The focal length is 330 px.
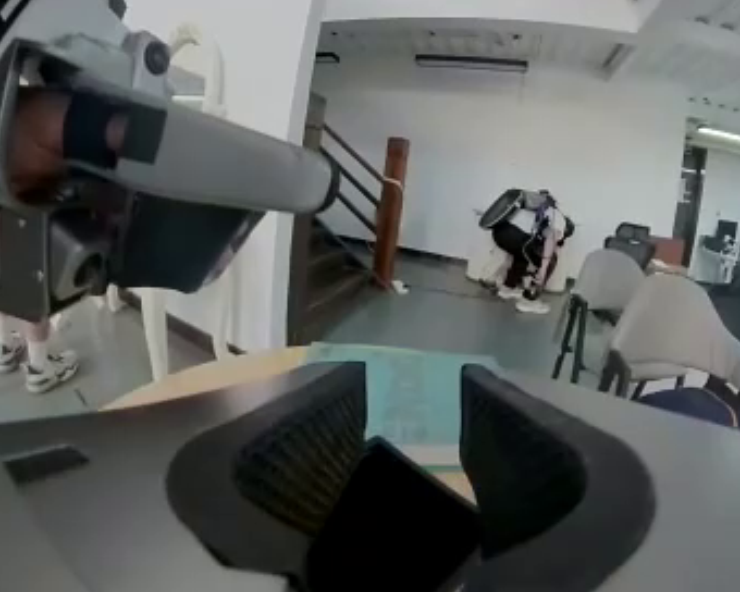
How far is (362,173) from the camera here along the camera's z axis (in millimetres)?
3720

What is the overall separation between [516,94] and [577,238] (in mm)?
1774

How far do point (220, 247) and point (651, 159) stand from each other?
4.169 metres

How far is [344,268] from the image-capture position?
9.604 ft

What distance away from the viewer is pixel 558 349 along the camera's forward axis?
2.056 meters

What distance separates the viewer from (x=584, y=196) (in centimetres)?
300.4

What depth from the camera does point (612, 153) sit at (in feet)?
8.994

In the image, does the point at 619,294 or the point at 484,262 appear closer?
the point at 619,294

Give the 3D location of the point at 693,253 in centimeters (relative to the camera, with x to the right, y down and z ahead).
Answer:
(498.4, -36.5, 372.7)

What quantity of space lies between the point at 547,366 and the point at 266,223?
5.806 feet

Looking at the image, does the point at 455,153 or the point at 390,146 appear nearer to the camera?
the point at 390,146

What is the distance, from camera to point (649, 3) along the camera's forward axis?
45.85 inches

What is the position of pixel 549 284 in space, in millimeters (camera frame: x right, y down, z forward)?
(1793, -60, 3051)

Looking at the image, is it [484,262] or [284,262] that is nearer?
[284,262]

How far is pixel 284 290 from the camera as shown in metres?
1.560

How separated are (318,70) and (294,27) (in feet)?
10.761

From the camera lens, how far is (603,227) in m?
3.017
